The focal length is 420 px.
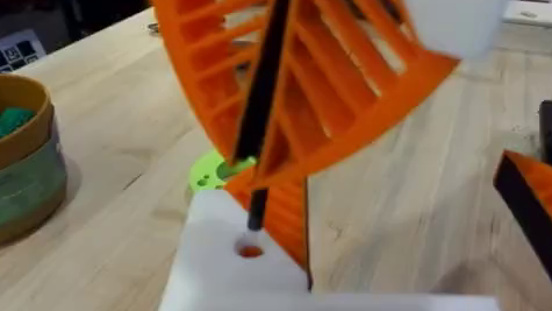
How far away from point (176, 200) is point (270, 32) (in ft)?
1.030

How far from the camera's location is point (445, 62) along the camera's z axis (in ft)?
0.311

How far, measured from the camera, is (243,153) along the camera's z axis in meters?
0.143

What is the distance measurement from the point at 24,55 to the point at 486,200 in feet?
5.316

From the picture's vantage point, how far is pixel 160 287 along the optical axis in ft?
1.102

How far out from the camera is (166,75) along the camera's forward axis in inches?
24.20

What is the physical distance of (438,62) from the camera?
9.5 centimetres

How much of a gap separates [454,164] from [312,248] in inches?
7.65

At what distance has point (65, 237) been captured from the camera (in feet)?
1.242

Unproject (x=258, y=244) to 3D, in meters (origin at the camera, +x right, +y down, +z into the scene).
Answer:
(-0.005, 0.028, 0.137)

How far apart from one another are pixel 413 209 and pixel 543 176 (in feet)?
0.832

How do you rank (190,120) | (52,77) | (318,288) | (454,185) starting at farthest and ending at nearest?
(52,77) → (190,120) → (454,185) → (318,288)

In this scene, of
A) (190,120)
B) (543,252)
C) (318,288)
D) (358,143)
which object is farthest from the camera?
(190,120)

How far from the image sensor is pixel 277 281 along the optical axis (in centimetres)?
11.6

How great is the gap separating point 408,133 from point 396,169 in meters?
0.072

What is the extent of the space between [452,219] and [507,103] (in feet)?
0.825

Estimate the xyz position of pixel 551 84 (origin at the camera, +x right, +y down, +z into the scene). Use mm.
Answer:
(397, -102, 583)

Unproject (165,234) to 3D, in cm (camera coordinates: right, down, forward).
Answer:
(-9.5, 6.8, 37.8)

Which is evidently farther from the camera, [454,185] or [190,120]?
[190,120]

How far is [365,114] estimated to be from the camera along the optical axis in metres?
0.109

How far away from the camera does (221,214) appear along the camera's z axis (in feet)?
0.454

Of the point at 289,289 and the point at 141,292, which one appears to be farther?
the point at 141,292

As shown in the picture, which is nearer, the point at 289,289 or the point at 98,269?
the point at 289,289
